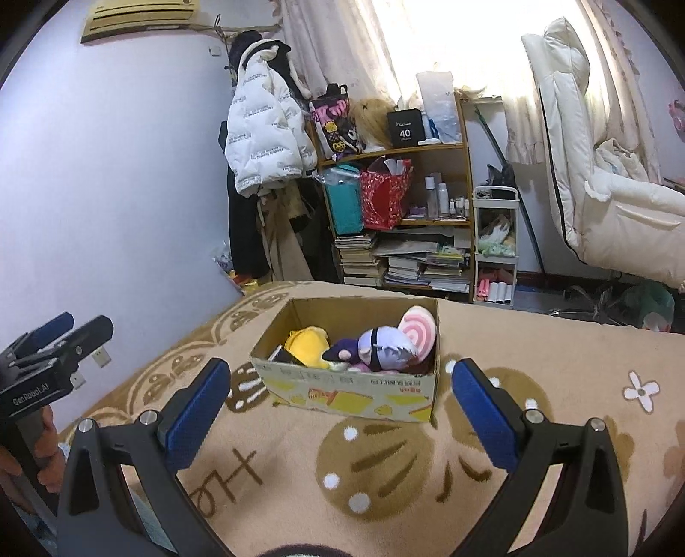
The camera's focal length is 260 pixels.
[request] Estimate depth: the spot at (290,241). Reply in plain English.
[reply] Maybe 1.336 m.
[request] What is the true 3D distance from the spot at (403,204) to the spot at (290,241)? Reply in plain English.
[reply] Estimated: 0.597 m.
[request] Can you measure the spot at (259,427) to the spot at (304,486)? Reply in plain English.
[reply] The distance is about 0.127 m.
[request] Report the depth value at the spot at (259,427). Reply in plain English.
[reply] I'd estimate 0.351 m.
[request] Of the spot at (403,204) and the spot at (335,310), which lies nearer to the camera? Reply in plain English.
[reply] Pretty sure it's the spot at (335,310).
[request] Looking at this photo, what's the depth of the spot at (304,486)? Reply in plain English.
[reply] Roughly 0.260 m.
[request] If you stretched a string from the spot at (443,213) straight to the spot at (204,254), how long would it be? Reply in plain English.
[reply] Roughly 1.256 m in a straight line.
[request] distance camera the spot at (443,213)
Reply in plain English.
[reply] Around 1.113 m.
